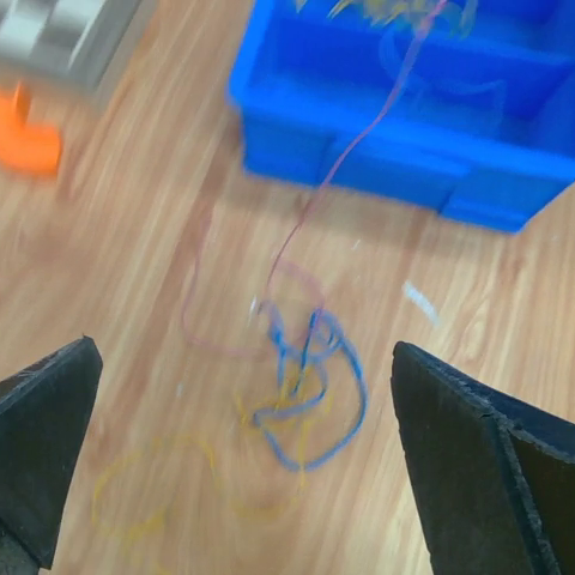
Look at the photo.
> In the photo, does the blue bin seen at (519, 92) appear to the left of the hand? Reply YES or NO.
NO
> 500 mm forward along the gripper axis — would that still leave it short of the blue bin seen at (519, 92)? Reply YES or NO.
NO
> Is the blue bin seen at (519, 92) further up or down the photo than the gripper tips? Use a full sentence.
In the photo, the blue bin seen at (519, 92) appears further up.
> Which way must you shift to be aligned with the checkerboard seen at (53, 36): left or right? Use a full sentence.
For alignment with the checkerboard seen at (53, 36), the direction of travel is left.
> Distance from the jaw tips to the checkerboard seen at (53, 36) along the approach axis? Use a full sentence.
Counting only the direction the gripper points, the checkerboard seen at (53, 36) is ahead of the jaw tips by 29.4 cm.
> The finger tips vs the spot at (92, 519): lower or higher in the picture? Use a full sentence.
The finger tips are higher in the picture.
